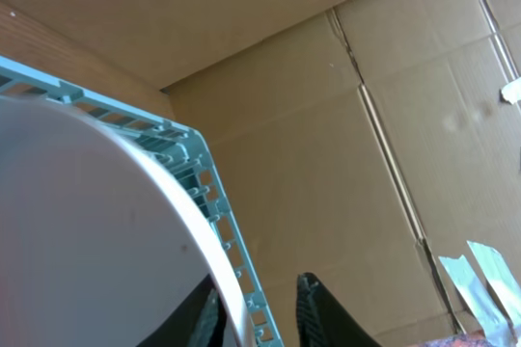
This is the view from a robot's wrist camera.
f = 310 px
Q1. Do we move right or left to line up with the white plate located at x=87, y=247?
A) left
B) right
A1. A

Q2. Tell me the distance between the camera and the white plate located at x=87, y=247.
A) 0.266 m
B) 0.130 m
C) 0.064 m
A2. B

